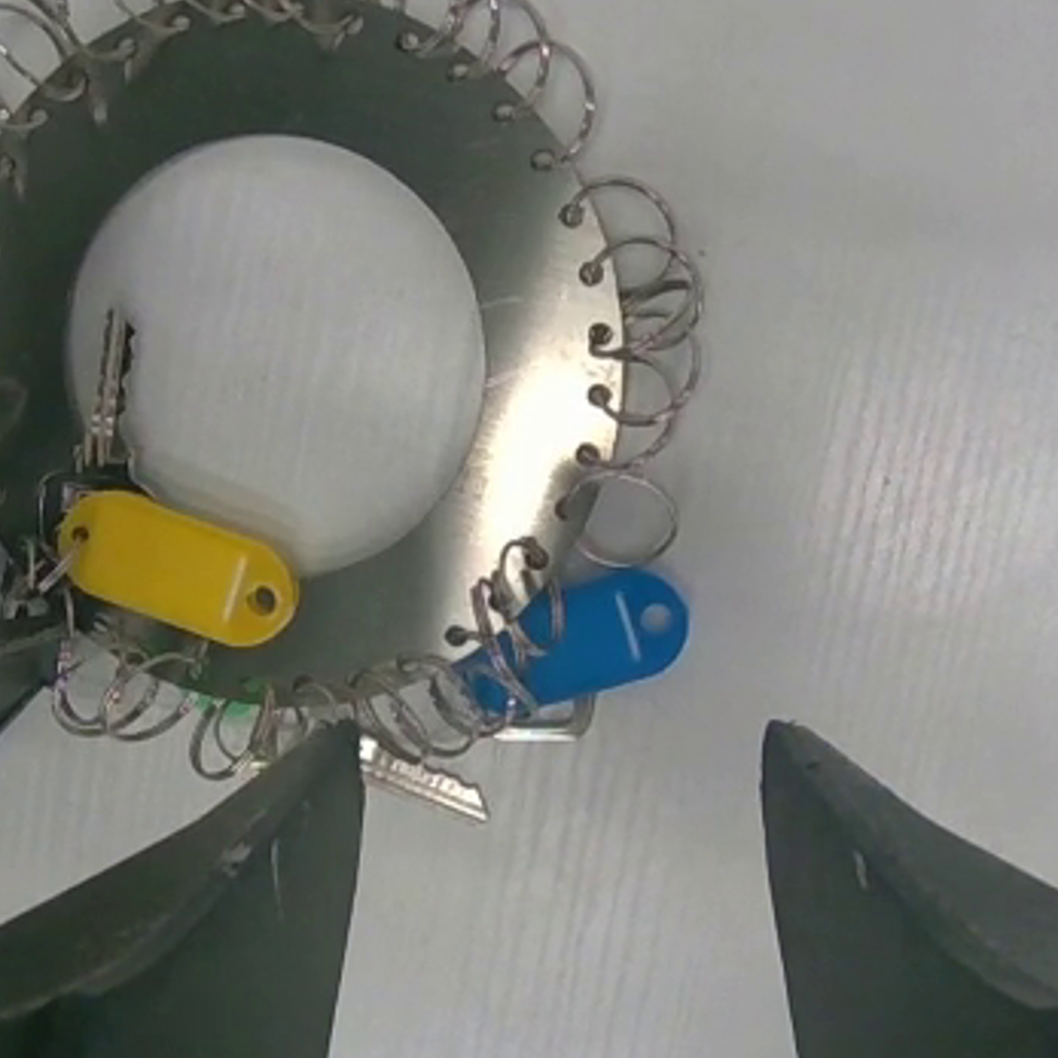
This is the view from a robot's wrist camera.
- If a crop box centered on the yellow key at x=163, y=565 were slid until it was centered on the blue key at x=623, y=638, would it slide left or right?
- right
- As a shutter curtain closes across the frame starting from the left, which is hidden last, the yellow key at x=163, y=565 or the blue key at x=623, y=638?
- the blue key
